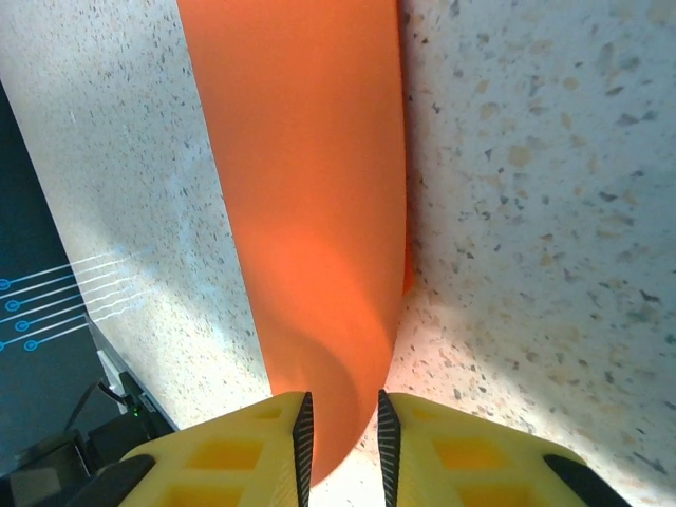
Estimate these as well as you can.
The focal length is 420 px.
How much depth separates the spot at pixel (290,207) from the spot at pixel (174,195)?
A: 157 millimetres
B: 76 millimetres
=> B
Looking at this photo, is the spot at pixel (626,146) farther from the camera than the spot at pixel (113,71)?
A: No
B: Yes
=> A
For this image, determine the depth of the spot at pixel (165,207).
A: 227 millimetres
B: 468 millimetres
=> A
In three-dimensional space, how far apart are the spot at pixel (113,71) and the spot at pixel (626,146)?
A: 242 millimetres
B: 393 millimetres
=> A
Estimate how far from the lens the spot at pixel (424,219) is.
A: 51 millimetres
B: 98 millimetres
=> B
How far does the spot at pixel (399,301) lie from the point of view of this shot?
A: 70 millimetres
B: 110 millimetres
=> B
